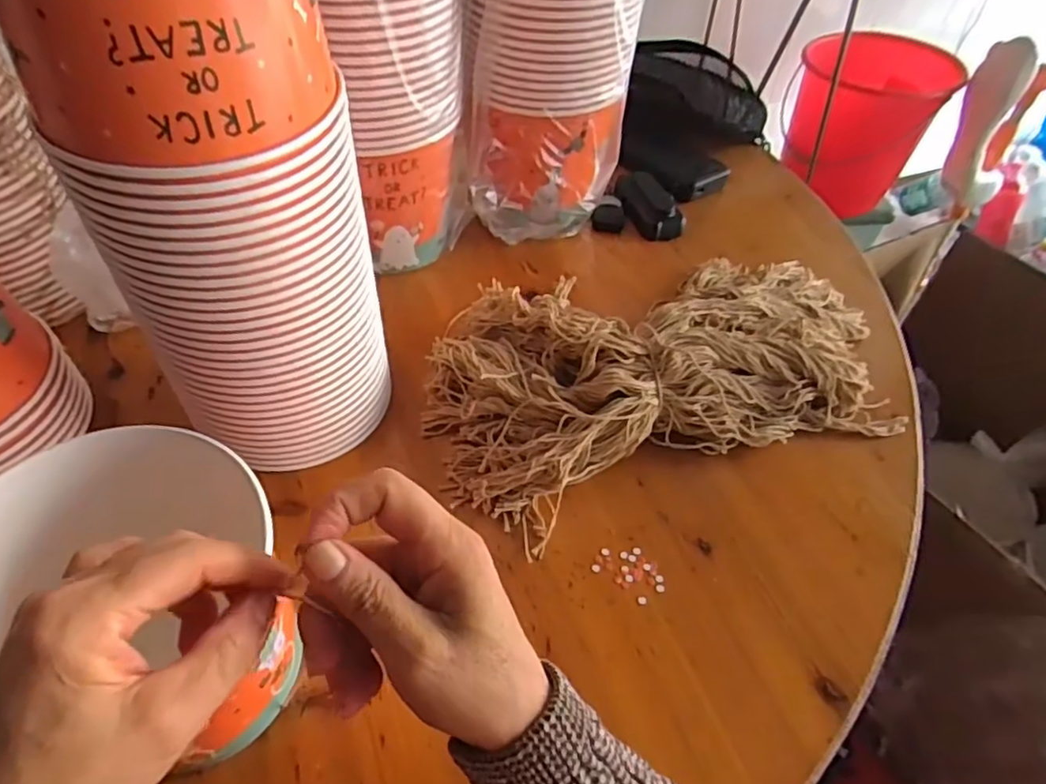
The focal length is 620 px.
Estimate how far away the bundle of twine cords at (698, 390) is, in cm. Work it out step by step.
Edge pixels: (446, 463), (866, 320)
True size ~ 37.7 cm
Apparent size = sqrt((866 - 446)**2 + (463 - 320)**2) = 444 px
Depth = focal length * true size / apparent size = 620 * 37.7 / 444 = 52.6 cm
